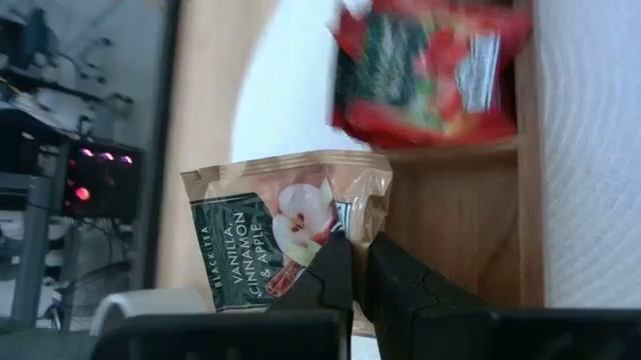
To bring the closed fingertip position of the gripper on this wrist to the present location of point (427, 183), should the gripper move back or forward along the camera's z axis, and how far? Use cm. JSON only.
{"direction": "forward", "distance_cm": 7.8}

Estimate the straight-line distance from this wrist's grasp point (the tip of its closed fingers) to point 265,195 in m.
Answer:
0.036

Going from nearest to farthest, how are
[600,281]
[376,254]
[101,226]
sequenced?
1. [376,254]
2. [600,281]
3. [101,226]

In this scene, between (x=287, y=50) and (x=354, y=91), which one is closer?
(x=354, y=91)

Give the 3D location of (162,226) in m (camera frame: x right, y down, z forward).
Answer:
(-0.210, 0.056, 0.421)

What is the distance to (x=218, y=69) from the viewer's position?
0.395 meters

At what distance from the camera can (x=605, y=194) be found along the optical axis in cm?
16.0

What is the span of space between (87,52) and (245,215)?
9.932ft

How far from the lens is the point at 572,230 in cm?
16.6

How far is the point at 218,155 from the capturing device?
36.6cm

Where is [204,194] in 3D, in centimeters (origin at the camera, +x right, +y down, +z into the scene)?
(-4.7, 0.4, 12.8)

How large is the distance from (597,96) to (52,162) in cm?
237.8

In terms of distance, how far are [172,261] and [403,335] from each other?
390 millimetres

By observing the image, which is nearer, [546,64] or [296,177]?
[296,177]

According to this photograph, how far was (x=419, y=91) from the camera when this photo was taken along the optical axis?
15.5cm

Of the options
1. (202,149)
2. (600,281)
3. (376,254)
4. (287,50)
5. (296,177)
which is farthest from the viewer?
(202,149)

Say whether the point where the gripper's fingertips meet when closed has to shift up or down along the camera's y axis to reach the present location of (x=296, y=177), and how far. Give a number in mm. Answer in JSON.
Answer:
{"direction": "up", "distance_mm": 21}

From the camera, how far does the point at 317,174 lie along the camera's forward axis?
0.361ft

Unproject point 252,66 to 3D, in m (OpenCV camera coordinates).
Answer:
(-0.077, -0.128, 0.352)

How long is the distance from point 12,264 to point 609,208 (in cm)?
252.1

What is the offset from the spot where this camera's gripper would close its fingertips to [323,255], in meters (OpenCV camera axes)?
(-0.010, 0.000, -0.025)

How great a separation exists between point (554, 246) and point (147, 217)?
0.429m

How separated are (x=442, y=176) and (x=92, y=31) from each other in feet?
10.202

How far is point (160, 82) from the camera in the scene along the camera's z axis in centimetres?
44.0

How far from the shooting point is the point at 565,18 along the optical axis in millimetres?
180

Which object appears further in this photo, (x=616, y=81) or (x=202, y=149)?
(x=202, y=149)

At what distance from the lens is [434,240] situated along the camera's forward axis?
0.184m
